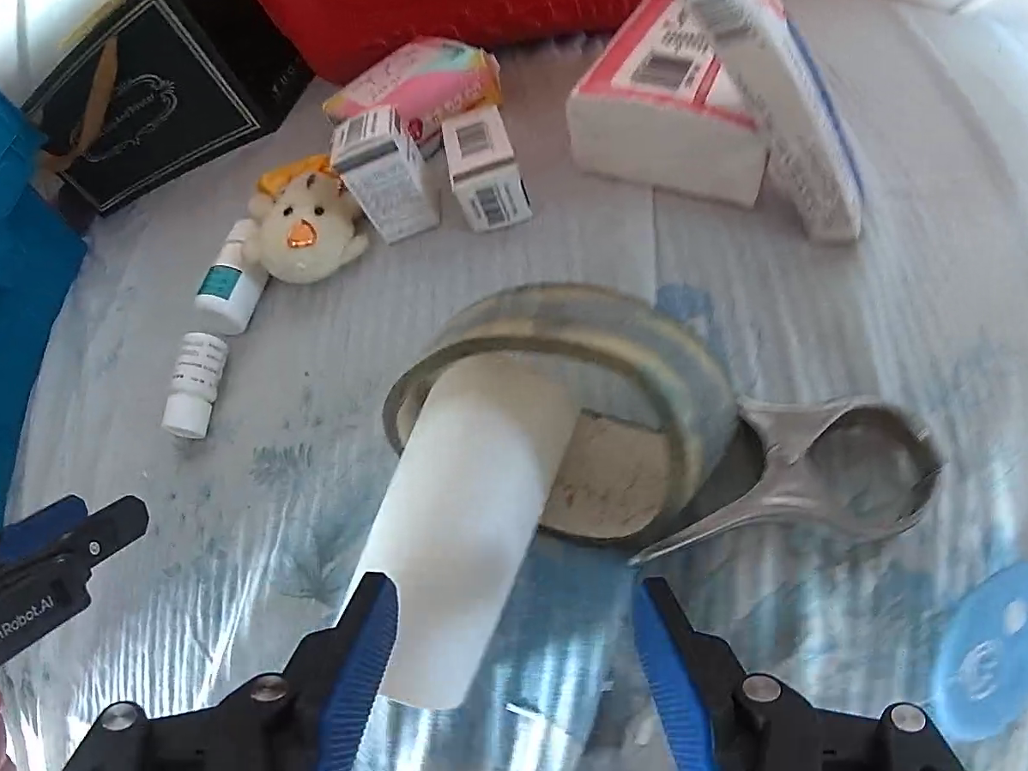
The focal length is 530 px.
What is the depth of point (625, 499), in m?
0.15
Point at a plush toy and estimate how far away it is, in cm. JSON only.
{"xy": [307, 213], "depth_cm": 21.4}
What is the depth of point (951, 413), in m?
0.14
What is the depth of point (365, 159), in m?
0.19
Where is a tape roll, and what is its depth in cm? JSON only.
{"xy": [627, 477], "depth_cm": 15.1}
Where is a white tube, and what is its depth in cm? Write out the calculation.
Location: (465, 500)
Endpoints: (384, 500), (524, 558)
Size in the image = √((524 - 384)² + (558 - 500)²) = 152 px
Real size ≈ 4.1 cm
Depth = focal length × real size / size in the image = 530 × 4.1 / 152 = 14.3 cm
